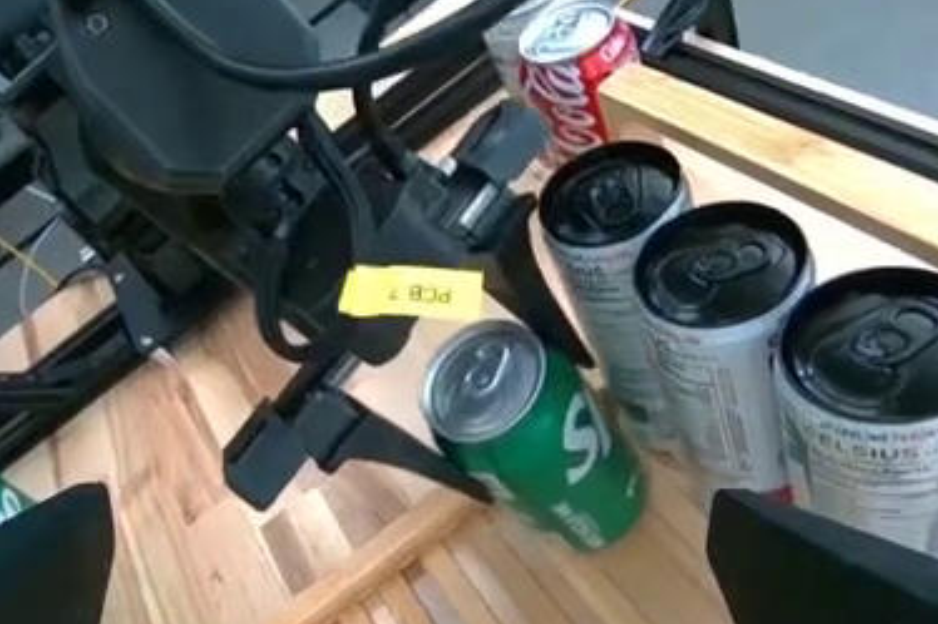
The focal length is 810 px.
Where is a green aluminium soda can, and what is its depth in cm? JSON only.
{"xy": [520, 427], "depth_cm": 31.1}
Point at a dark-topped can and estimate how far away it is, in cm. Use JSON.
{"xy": [726, 261], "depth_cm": 26.6}
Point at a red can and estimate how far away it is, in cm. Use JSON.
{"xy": [575, 43], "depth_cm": 43.8}
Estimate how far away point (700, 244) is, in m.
0.27
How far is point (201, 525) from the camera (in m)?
0.53
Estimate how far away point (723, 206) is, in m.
0.28
